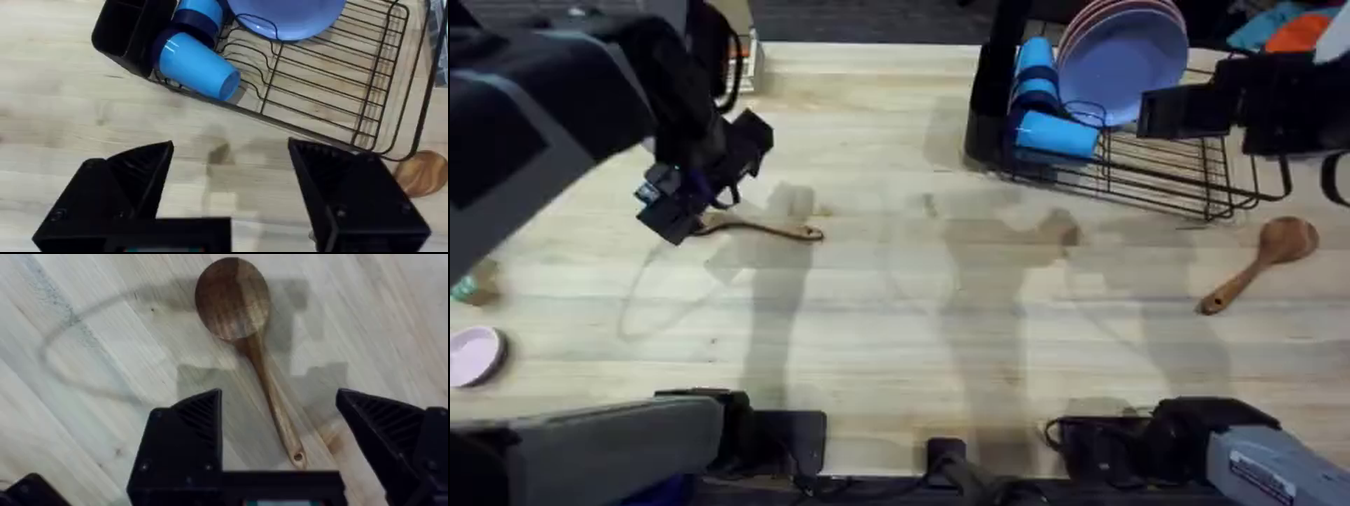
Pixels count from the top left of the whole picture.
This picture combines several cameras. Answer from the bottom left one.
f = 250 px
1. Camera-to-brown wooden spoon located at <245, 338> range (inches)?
~10.5 in
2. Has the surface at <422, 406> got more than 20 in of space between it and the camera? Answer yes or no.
no
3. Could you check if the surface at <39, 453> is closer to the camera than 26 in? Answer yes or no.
yes
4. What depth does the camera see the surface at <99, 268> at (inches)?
~9.8 in
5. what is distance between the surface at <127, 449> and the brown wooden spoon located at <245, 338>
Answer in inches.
~7.1 in
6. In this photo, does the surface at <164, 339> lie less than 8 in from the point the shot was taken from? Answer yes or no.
no
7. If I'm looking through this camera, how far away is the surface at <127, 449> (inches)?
~11.3 in
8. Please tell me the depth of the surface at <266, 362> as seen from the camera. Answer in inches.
~10.9 in
